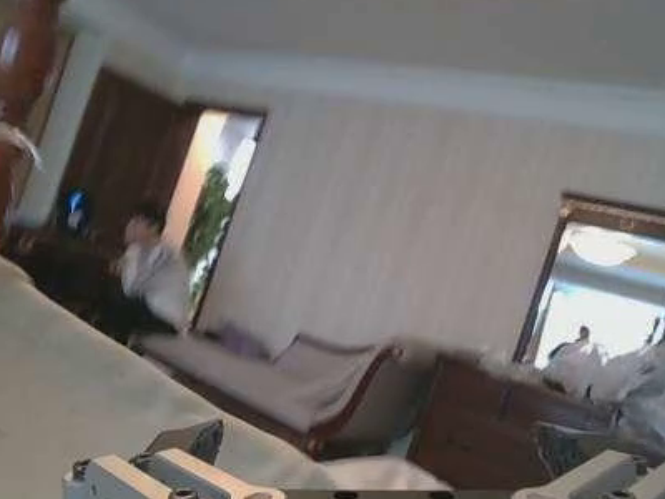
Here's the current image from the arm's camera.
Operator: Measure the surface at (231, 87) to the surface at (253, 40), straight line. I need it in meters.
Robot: 0.58 m.
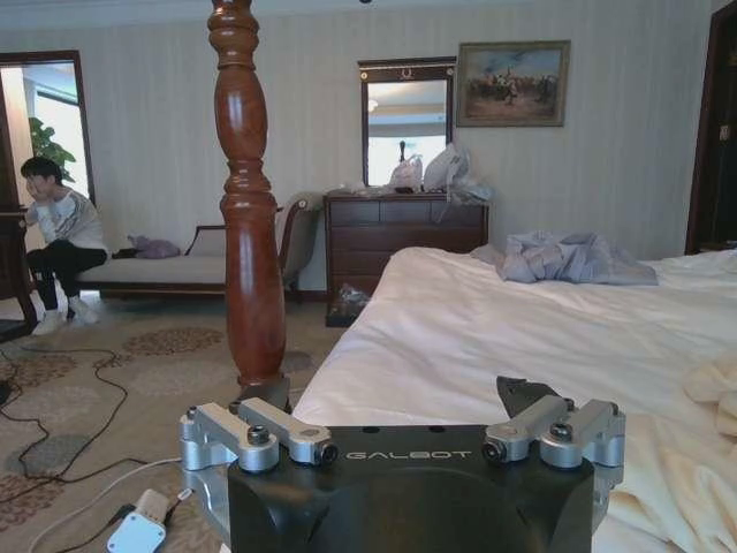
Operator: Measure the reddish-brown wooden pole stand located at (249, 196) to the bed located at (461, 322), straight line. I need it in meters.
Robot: 0.39 m.
